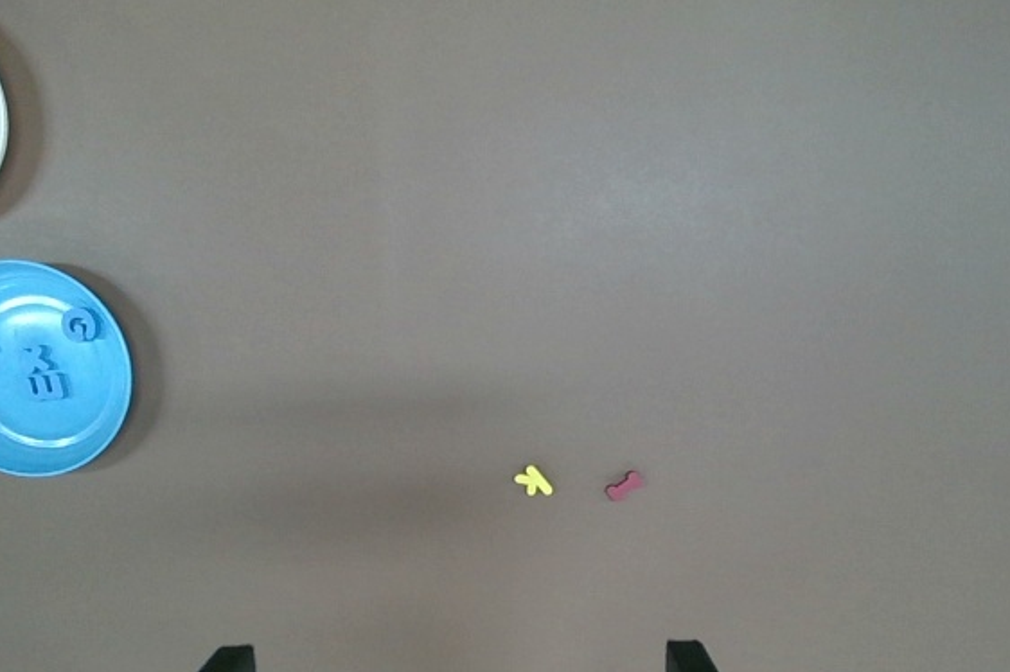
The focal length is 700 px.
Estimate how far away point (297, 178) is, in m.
0.62
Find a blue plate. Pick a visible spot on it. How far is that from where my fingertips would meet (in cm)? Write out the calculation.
Where the fingertips would meet: at (461, 654), depth ≈ 16.4 cm
Blue plate: at (18, 435), depth ≈ 65.3 cm
Ahead = object depth - fingertip depth = 65.3 - 16.4 = 48.9 cm
Right of the fingertips ≈ -45.2 cm
Down from the fingertips ≈ -2.8 cm
Total distance = √(ahead² + right² + down²) = √(48.9² + (-45.2)² + (-2.8)²) = 66.6 cm
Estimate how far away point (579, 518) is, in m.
0.67
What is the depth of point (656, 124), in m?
0.60
